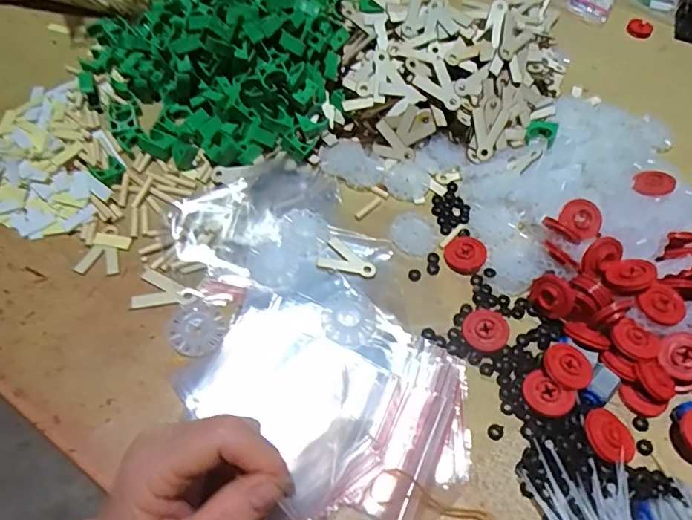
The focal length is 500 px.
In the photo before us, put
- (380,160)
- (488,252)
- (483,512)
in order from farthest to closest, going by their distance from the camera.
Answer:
1. (380,160)
2. (488,252)
3. (483,512)

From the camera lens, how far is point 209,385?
32.0 cm

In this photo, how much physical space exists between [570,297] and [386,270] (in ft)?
0.441

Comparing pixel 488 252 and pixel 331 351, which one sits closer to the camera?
pixel 331 351

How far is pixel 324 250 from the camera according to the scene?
1.302 feet

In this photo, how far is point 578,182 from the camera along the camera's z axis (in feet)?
1.383

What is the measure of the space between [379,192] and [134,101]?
9.51 inches

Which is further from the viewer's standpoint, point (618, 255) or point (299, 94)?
point (299, 94)

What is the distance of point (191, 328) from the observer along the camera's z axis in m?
0.355

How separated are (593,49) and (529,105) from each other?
0.611 feet

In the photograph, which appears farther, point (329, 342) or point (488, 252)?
point (488, 252)

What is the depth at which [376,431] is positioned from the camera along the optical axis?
0.320m

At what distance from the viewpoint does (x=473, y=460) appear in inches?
12.72

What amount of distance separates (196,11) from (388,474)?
1.355 feet

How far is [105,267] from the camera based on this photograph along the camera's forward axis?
378mm

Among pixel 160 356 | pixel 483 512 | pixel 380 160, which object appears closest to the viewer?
pixel 483 512

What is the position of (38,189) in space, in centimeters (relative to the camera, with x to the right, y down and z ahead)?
(-25.0, -5.7, 40.9)

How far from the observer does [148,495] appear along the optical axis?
227 mm

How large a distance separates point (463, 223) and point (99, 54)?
1.270 feet

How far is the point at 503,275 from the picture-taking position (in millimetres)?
392

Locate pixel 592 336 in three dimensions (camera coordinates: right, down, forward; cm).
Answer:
(17.7, 5.5, 36.1)

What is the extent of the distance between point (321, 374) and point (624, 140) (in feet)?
1.149

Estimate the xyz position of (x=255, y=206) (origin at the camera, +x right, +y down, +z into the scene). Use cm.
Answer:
(-7.3, -4.3, 40.3)
